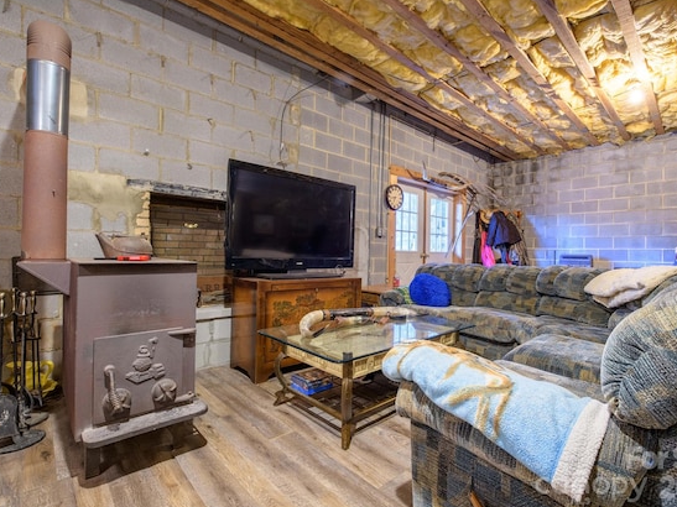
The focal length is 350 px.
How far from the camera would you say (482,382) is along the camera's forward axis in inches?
33.9

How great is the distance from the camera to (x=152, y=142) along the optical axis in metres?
2.59

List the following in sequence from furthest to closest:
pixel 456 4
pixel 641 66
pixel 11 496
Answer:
pixel 641 66 > pixel 456 4 > pixel 11 496

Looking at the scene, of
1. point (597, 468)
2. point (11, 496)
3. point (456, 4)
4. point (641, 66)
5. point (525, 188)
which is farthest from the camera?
point (525, 188)

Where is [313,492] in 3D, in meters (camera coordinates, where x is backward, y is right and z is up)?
(-1.39, -0.09, -0.93)

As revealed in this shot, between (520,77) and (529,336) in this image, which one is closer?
(529,336)

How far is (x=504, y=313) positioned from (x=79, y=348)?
8.64ft

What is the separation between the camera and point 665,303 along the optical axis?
0.70m

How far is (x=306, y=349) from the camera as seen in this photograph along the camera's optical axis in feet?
5.96

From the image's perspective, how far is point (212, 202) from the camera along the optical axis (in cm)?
295

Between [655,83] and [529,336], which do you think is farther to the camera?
[655,83]

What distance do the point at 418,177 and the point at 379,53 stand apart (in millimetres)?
1926

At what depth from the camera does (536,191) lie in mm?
5427

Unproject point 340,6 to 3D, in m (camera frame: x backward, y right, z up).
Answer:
(-2.38, 0.02, 1.65)

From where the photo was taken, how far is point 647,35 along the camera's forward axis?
2476 mm

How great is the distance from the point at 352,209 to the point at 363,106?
1.28m

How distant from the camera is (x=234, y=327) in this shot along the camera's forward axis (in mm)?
2830

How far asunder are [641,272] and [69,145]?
3605 mm

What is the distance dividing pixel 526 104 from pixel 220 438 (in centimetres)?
413

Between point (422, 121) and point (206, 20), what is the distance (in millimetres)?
2763

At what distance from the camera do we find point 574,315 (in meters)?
2.48

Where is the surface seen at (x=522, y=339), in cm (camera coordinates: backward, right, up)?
(-231, 124, -58)

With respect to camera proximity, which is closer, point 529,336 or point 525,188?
point 529,336
